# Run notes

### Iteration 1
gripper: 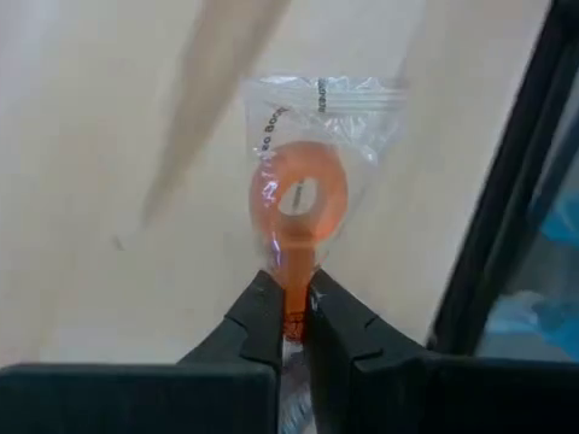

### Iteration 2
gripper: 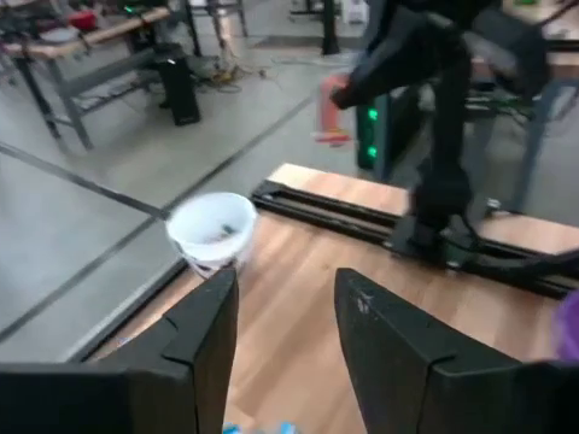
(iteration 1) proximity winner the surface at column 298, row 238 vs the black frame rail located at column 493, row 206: The surface at column 298, row 238.
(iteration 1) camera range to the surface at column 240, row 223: 15 centimetres.

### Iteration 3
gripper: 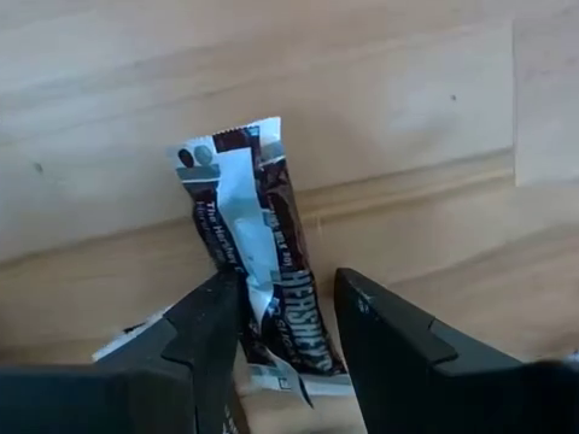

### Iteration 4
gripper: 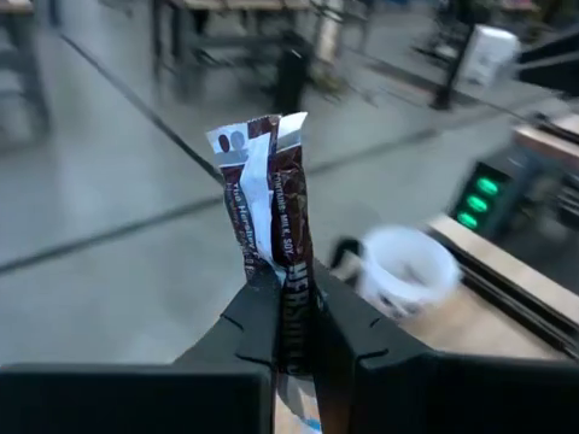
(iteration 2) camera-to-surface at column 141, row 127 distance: 353 centimetres.

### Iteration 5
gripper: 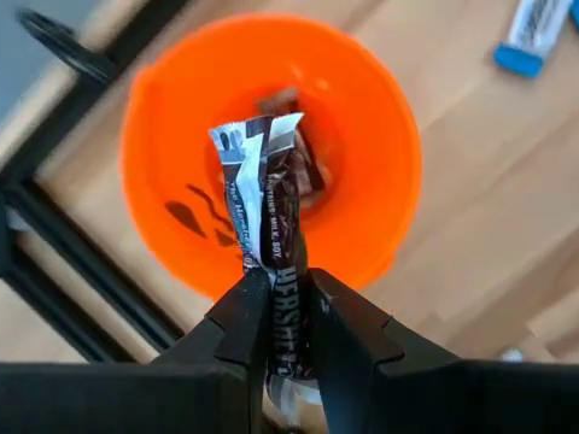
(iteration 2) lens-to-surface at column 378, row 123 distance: 177 centimetres.
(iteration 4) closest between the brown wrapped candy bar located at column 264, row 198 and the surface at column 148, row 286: The brown wrapped candy bar located at column 264, row 198.
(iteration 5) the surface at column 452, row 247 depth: 32 centimetres.
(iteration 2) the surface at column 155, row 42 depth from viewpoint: 356 centimetres.
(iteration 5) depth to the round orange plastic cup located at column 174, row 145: 23 centimetres.
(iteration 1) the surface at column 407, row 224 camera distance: 16 centimetres.
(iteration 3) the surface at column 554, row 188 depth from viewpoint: 10 centimetres.
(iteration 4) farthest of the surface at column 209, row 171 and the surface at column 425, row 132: The surface at column 425, row 132.
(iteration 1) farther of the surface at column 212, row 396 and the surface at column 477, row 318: The surface at column 477, row 318.
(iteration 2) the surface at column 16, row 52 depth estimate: 300 centimetres.
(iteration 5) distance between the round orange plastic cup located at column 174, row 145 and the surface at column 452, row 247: 23 centimetres.
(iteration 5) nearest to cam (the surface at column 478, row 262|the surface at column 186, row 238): The surface at column 186, row 238.
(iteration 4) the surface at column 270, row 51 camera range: 374 centimetres.
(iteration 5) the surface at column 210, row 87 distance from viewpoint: 23 centimetres.
